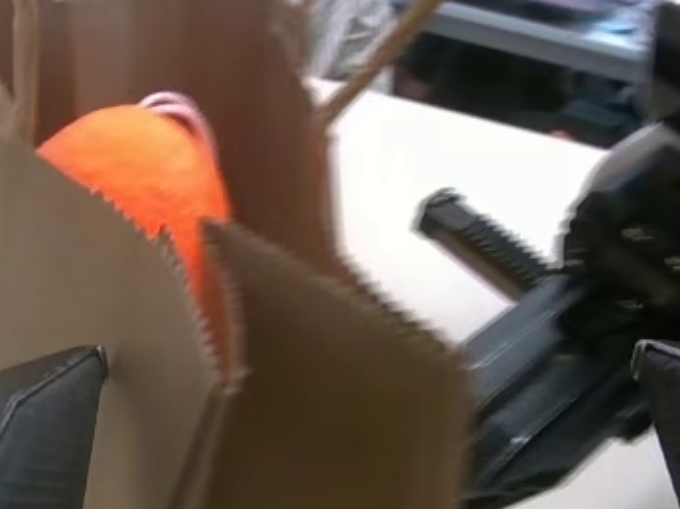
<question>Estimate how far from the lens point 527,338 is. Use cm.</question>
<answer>15.7 centimeters</answer>
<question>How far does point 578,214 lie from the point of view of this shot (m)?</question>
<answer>0.165 meters</answer>
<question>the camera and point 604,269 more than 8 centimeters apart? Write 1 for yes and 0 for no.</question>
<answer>1</answer>
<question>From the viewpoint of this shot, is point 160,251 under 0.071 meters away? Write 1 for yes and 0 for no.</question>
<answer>0</answer>
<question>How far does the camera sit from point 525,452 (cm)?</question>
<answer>13.9 centimeters</answer>
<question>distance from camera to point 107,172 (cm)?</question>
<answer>13.2 centimeters</answer>
